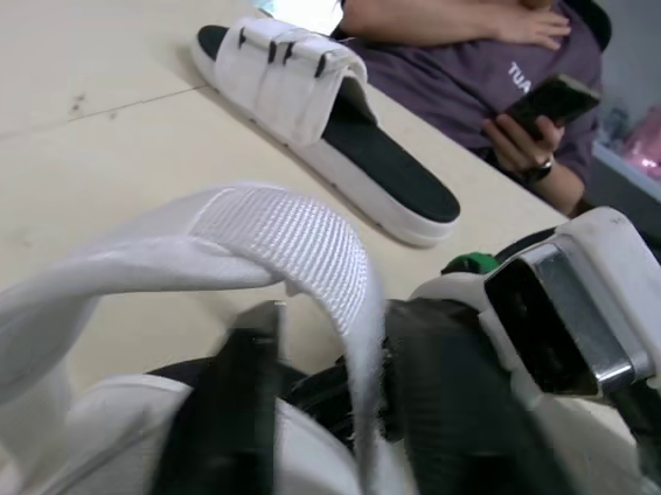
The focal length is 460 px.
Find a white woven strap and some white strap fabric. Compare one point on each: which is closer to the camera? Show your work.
White woven strap: at (285, 72), depth ~ 33.3 cm
White strap fabric: at (234, 236), depth ~ 7.0 cm
Comparison: 7.0 < 33.3
Closer: white strap fabric
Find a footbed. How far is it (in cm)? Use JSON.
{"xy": [350, 133], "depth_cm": 36.5}
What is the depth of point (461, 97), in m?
0.87
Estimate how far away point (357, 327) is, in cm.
7.8
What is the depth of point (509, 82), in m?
0.88
